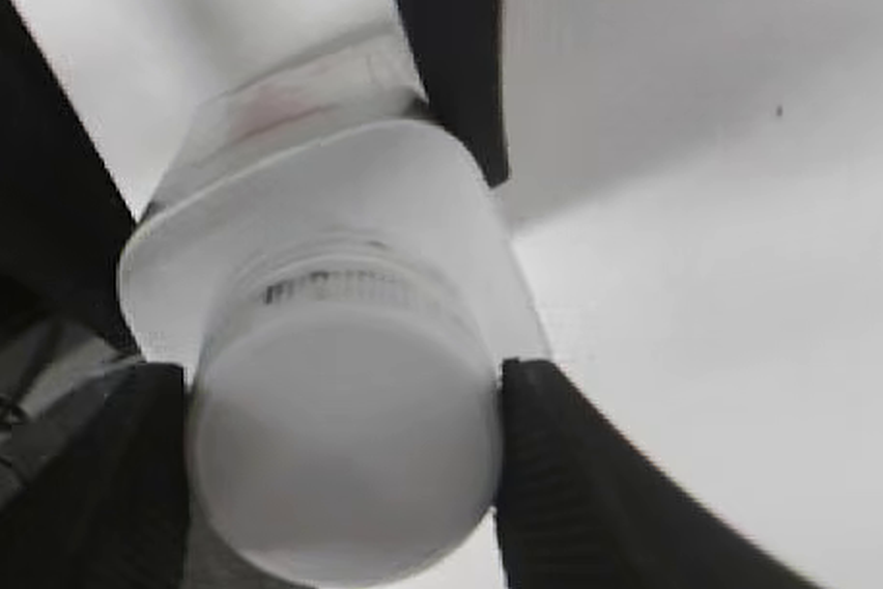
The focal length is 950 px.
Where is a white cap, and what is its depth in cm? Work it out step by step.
Pixel: (344, 445)
Opposite edges: (344, 244), (344, 586)
Size in the image = 586 - 244 = 342 px
Real size ≈ 4.3 cm
Depth = focal length * real size / size in the image = 950 * 4.3 / 342 = 11.9 cm
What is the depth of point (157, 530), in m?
0.102
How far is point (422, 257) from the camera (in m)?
0.130
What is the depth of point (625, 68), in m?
0.222
